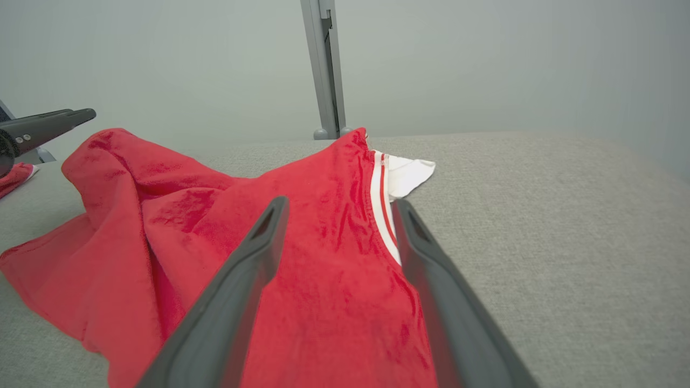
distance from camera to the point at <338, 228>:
223 mm
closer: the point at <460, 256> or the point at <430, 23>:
The point at <460, 256>
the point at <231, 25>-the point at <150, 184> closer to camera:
The point at <150, 184>
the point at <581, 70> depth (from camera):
530 mm
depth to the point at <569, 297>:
173 mm
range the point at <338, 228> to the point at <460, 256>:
99 mm
